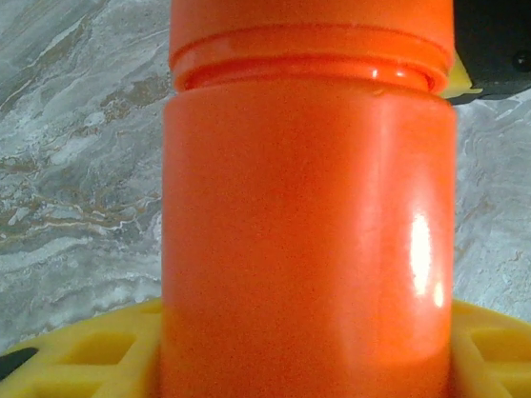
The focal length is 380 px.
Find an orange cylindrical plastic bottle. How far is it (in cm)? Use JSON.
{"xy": [308, 141], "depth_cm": 5.1}
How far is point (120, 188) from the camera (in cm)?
29.6
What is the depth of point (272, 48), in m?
0.055
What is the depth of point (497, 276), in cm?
30.4
